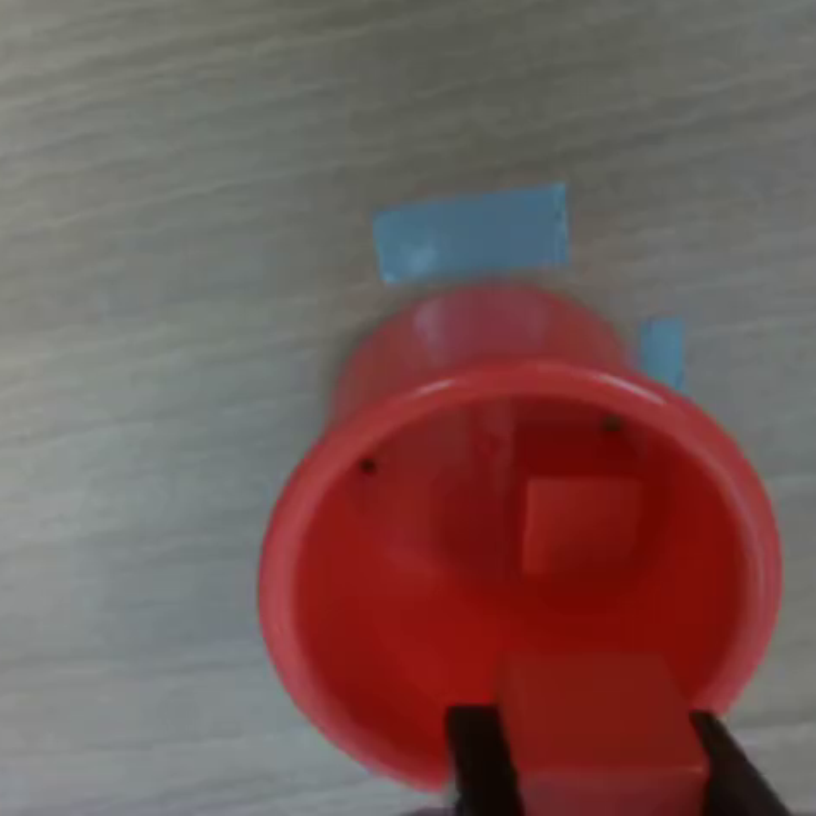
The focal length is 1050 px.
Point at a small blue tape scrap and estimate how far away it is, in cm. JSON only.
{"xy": [493, 232], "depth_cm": 24.0}
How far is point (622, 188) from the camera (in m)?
0.235
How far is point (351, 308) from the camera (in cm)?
24.8
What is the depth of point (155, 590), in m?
0.282
